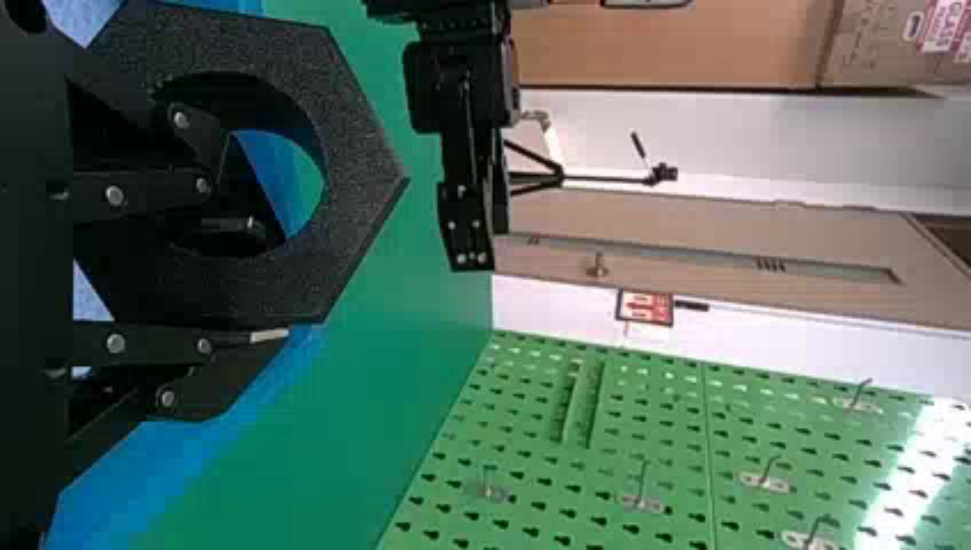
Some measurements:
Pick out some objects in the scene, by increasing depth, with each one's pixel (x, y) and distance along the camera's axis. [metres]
1. metal pegboard hook: [633, 503], 0.815 m
2. metal pegboard hook: [484, 489], 0.848 m
3. green pegboard: [548, 443], 0.931 m
4. metal pegboard hook: [848, 404], 0.994 m
5. red sign: [633, 305], 1.558 m
6. cardboard box: [875, 42], 2.003 m
7. cardboard box: [706, 42], 2.244 m

